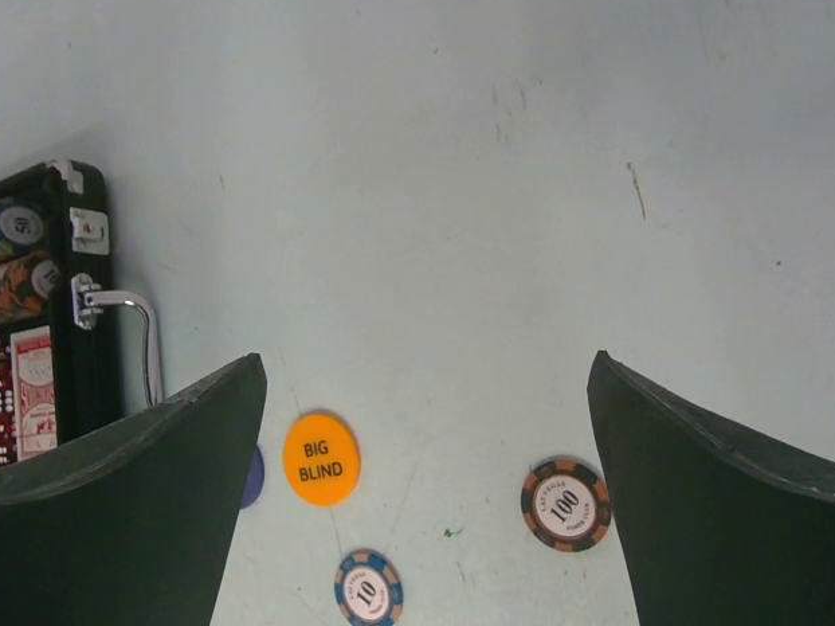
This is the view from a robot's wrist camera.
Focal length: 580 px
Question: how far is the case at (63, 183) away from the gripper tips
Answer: 32.9 cm

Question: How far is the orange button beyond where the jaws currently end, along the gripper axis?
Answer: 5.4 cm

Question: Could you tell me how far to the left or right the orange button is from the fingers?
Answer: left: 5.7 cm

